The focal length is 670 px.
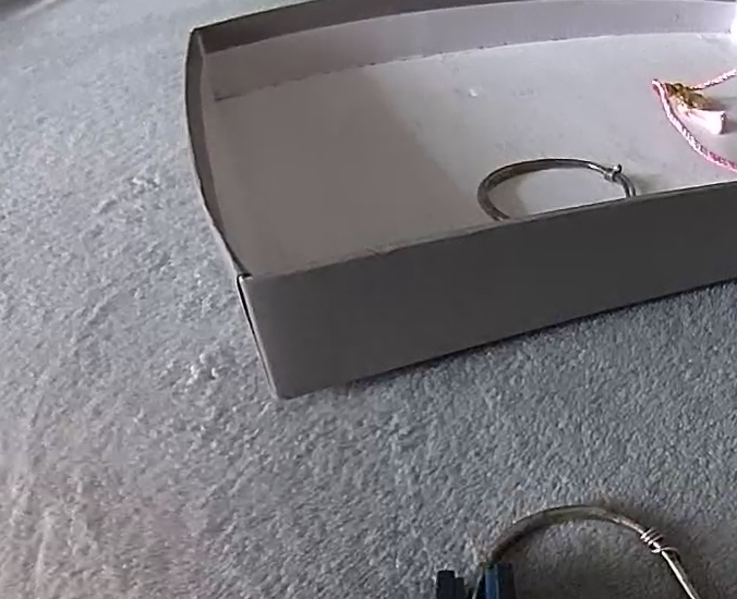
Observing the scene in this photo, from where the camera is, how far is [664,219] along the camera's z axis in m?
0.143

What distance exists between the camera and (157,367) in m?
0.167

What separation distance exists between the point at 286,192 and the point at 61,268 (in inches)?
3.07

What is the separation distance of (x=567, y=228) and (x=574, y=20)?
218mm

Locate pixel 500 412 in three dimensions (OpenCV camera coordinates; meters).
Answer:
(0.029, 0.025, 0.144)

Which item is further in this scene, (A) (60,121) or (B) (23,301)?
(A) (60,121)

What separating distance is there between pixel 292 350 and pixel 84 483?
0.059 m

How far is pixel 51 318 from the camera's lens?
18.7 centimetres

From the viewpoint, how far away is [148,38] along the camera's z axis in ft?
1.250

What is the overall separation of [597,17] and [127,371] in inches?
10.84

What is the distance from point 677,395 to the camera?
0.142 m

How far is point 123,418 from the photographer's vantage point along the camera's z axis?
15.5 cm

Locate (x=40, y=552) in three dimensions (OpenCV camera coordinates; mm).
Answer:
(-75, 51, 129)

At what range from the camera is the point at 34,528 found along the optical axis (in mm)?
134

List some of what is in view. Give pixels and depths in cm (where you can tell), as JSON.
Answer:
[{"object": "silver wire bangle", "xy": [625, 579]}, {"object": "grey bed cover", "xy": [40, 471], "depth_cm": 14.6}, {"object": "shallow grey box", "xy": [587, 296], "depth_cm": 15.4}]

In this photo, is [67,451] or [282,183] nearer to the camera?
[67,451]

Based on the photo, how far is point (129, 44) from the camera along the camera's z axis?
1.249 ft

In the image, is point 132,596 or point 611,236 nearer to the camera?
point 132,596
